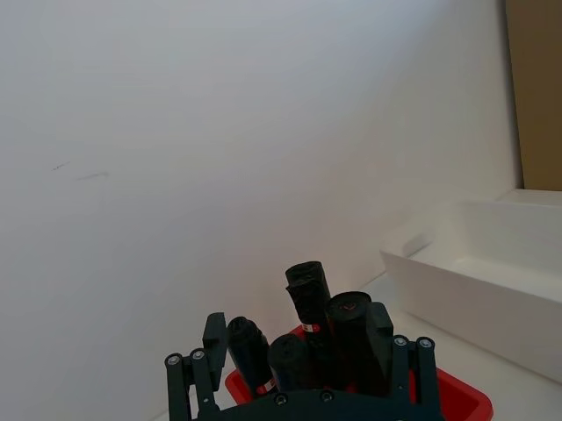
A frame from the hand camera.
(1) depth from camera for the white box @ x=473, y=263
Report lengths in inches. Leave out the unit.
Solution: 23.0
(2) depth from camera for the red bin @ x=456, y=395
Report lengths in inches. Leave out the unit.
Solution: 12.5
(3) The surface at x=329, y=306 vs the surface at x=273, y=24, which is nearer the lens?
Solution: surface at x=329, y=306
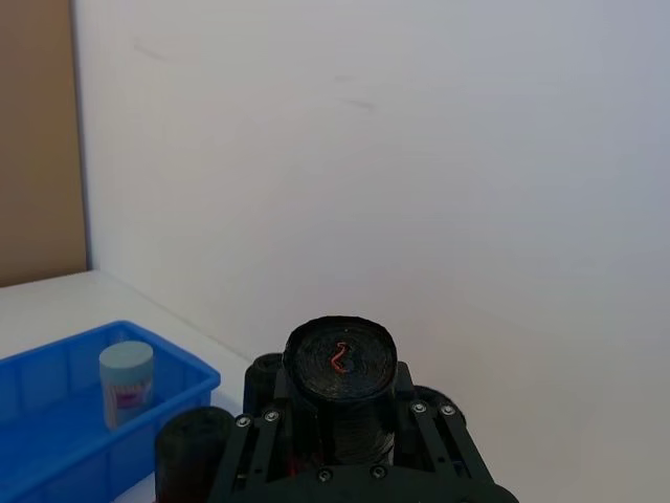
(4) depth from camera for the jar @ x=127, y=383
Report lengths in inches. Leave out the unit.
Solution: 15.6
(5) depth from camera for the surface at x=30, y=284
Report lengths in inches. Leave out the unit.
Solution: 27.5
(6) The surface at x=624, y=485 vs the surface at x=643, y=134, which is nearer the lens?
Solution: surface at x=643, y=134
